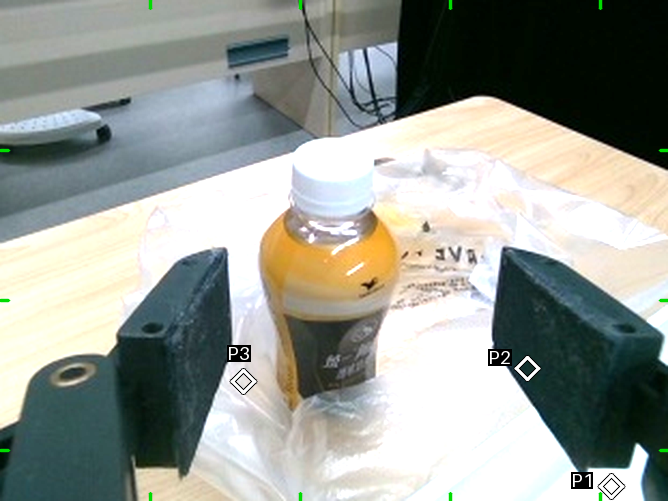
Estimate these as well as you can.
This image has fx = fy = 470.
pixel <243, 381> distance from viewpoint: 20.0 cm
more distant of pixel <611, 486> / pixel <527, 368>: pixel <611, 486>
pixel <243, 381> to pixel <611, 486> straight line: 20.0 cm
